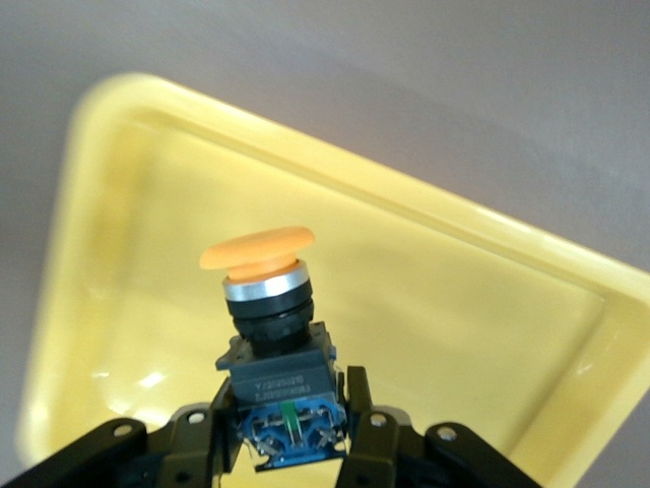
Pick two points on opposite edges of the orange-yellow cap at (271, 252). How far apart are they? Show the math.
Real size ~ 3.5 cm
Edge pixels: (206, 269), (311, 242)
Apparent size = sqrt((311 - 206)**2 + (269 - 242)**2) = 108 px
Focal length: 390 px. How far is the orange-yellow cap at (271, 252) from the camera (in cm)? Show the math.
Distance = focal length * real size / apparent size = 390 * 3.5 / 108 = 12.6 cm
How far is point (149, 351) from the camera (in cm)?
25.3
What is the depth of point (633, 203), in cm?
21.8
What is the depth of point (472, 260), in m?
0.23
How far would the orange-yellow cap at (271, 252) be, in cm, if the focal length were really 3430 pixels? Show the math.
Distance = focal length * real size / apparent size = 3430 * 3.5 / 108 = 111.2 cm
